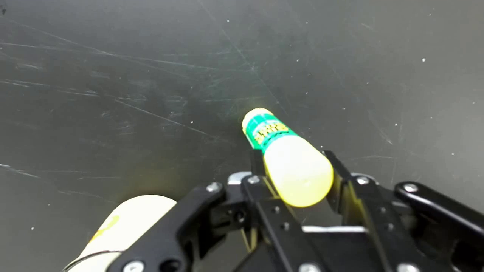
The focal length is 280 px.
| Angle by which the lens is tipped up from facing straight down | 17 degrees |
